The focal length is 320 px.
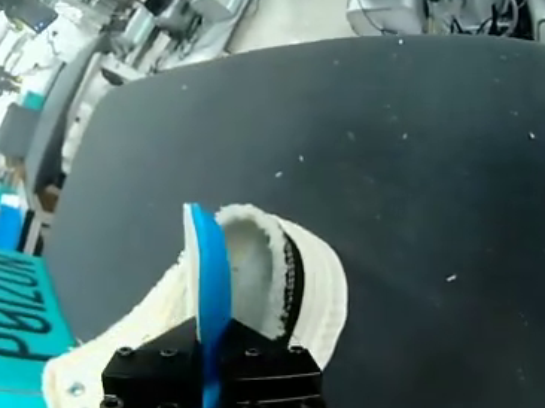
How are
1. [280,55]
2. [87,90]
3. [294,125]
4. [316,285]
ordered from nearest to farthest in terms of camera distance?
[316,285], [294,125], [280,55], [87,90]

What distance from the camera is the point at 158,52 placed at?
2243 millimetres

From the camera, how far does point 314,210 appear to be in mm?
175

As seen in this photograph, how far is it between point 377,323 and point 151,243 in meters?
0.207

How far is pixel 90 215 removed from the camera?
386 millimetres

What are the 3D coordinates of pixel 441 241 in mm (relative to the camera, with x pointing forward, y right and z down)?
(128, 78, 16)

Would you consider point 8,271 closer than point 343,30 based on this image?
Yes

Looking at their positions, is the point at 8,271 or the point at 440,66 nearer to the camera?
the point at 440,66

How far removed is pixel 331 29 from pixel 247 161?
130.4cm

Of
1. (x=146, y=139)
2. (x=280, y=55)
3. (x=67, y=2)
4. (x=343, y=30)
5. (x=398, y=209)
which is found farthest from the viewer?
(x=67, y=2)

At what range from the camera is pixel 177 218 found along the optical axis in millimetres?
251

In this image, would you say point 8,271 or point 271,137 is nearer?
point 271,137

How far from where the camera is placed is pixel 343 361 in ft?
0.449

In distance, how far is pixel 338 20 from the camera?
123.3 centimetres

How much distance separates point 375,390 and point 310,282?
6.5cm

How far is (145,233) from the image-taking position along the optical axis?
277mm

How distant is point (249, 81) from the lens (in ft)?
0.818

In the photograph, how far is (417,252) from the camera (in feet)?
0.440

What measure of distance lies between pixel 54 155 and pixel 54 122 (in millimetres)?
141

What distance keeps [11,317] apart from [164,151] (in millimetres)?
293

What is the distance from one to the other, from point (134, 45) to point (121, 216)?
2920 millimetres

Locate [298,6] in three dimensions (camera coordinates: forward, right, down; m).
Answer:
(1.441, 0.187, -1.039)

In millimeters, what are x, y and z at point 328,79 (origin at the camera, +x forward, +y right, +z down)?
(197, 40, -82)
